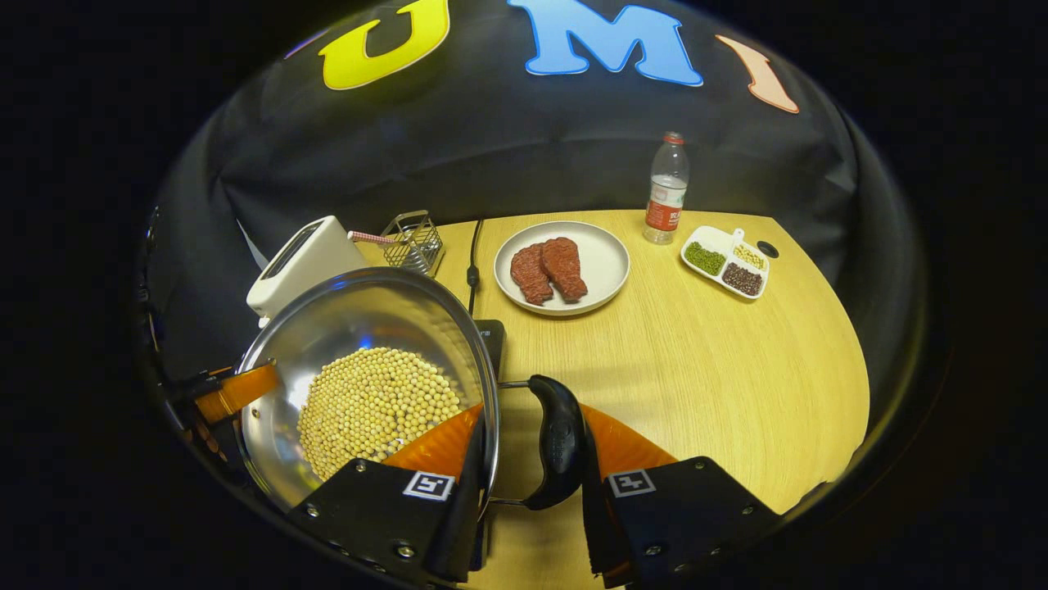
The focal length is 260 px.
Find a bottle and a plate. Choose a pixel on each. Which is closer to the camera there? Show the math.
Bottle: pixel (671, 161), depth ≈ 30.4 cm
Plate: pixel (602, 251), depth ≈ 42.3 cm
Compare the depths: 30.4 < 42.3
Answer: bottle
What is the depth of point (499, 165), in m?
0.451
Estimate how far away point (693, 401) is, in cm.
24.0
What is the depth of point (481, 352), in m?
0.132
